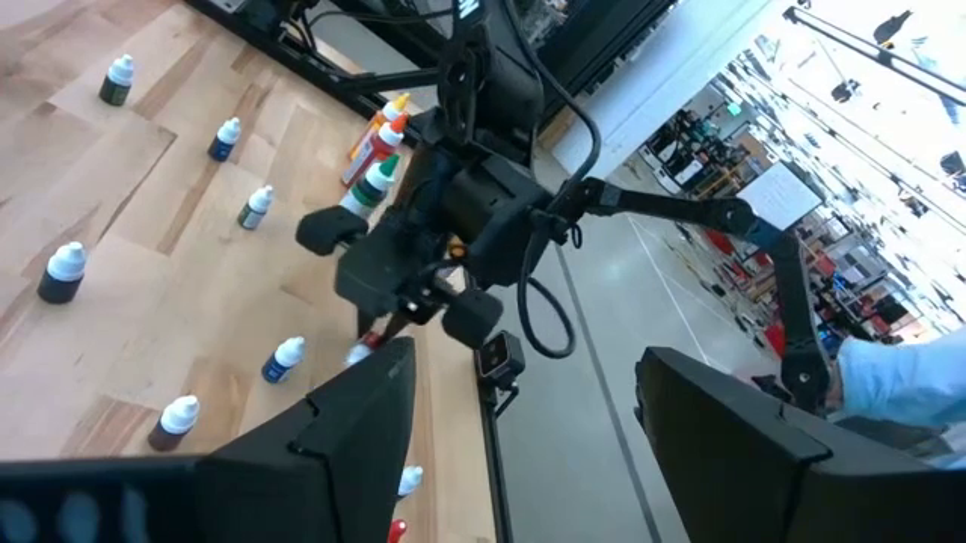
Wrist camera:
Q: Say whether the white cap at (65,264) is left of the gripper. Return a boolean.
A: true
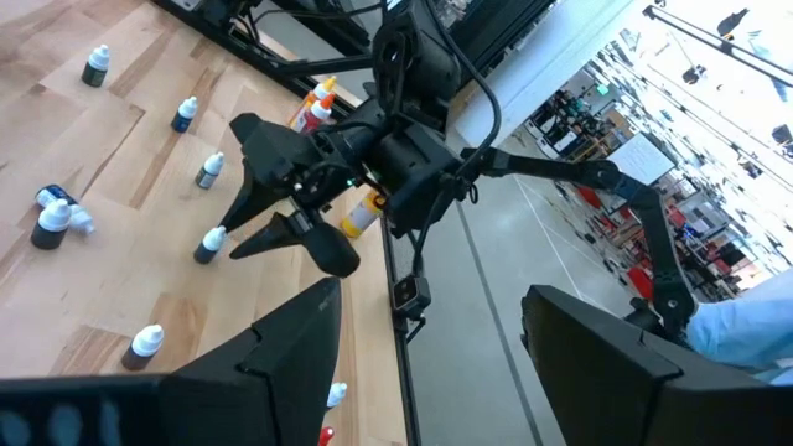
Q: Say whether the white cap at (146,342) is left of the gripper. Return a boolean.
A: true
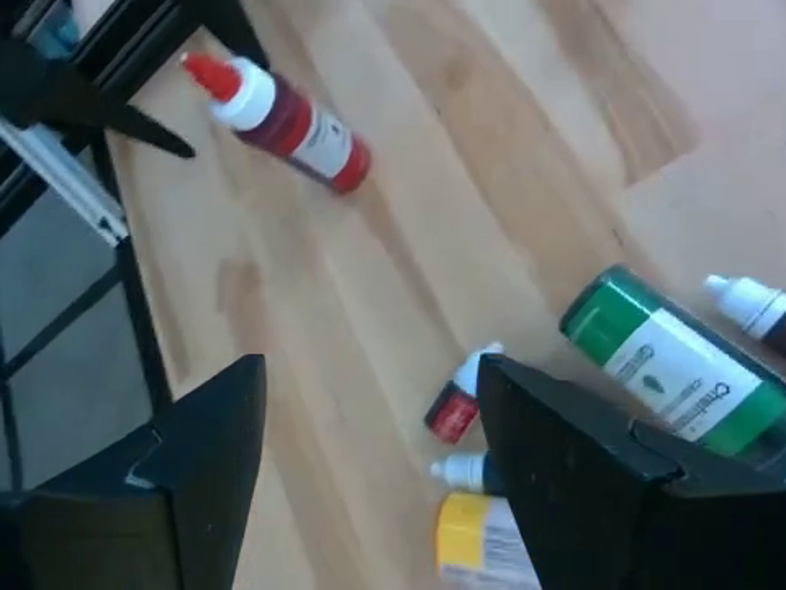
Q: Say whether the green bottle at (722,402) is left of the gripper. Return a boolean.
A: false
